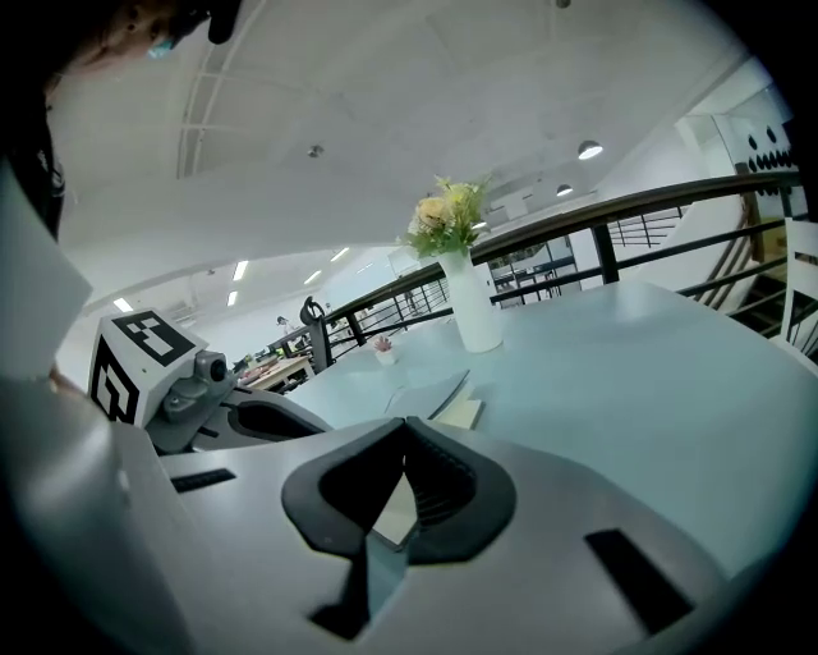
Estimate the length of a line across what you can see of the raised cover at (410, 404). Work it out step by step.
Physical span ≈ 13.2 cm
Edges: (384, 412), (458, 390)
Apparent span = √((458 − 384)² + (412 − 390)²) = 77 px
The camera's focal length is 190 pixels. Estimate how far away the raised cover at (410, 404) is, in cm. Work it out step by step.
Depth = focal length × physical span ÷ apparent span = 190 × 13.2 ÷ 77 = 32.6 cm
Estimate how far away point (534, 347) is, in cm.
35.1
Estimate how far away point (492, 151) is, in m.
3.330
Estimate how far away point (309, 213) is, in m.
2.679
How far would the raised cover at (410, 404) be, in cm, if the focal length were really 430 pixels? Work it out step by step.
Depth = focal length × physical span ÷ apparent span = 430 × 13.2 ÷ 77 = 73.7 cm
